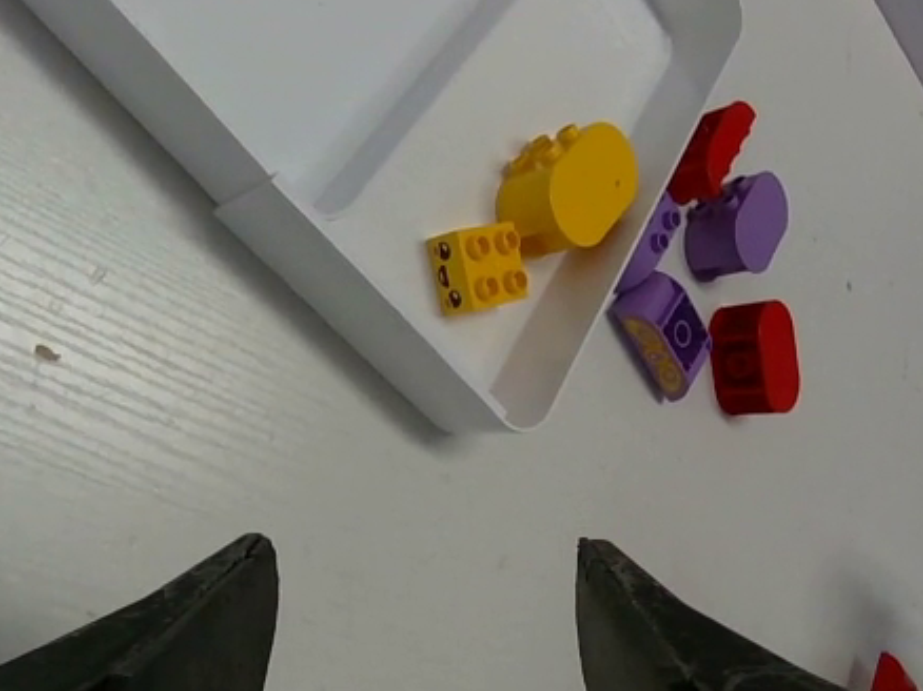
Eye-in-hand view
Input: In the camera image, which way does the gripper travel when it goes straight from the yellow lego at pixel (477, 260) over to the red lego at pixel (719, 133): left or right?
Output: Right
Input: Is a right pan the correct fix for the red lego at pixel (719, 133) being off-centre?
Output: Yes
